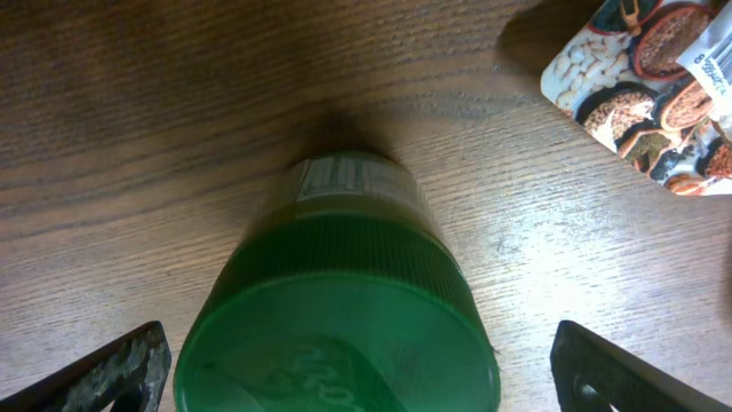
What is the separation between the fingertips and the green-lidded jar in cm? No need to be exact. 3 cm.
